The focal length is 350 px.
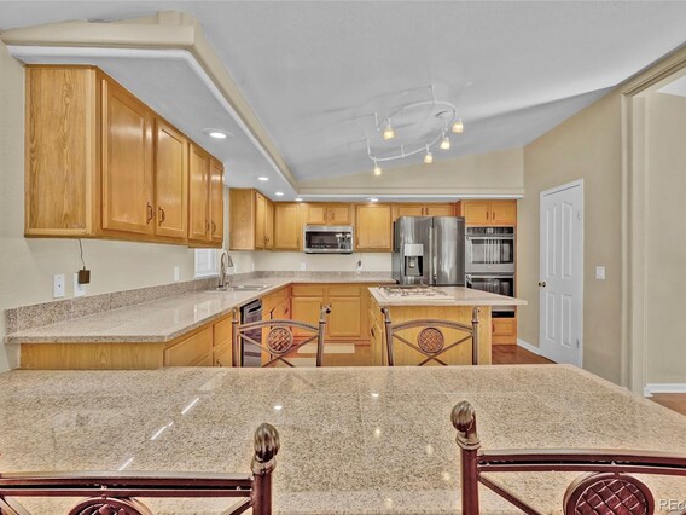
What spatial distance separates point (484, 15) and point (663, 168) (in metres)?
2.53

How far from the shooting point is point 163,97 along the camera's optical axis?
1.89 metres

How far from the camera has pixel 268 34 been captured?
5.55ft

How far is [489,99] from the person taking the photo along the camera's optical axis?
3.02 meters

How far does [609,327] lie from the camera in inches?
123

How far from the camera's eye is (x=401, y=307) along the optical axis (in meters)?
2.76

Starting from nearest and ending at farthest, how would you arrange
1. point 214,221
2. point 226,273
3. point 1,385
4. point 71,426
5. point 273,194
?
point 71,426 → point 1,385 → point 214,221 → point 226,273 → point 273,194

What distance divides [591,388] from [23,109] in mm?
2510

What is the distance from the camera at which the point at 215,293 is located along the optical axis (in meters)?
3.33

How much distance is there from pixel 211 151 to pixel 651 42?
3.23 meters

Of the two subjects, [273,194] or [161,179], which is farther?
[273,194]

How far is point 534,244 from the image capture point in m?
4.59

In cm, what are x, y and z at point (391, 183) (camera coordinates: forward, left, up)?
(511, -71, 108)

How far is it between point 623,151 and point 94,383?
3.93 meters

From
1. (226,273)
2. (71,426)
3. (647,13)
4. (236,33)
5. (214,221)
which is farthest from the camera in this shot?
(226,273)

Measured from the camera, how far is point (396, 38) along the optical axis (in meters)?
1.86

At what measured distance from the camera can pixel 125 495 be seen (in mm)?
449

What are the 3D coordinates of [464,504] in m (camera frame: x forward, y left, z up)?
(0.49, -0.17, -0.35)

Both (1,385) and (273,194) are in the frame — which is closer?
(1,385)

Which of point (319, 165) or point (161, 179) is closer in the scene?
point (161, 179)

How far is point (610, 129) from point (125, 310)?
4.15m

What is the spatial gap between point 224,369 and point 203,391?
0.26 m

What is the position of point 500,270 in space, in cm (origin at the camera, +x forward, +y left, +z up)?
(500, -225, -18)
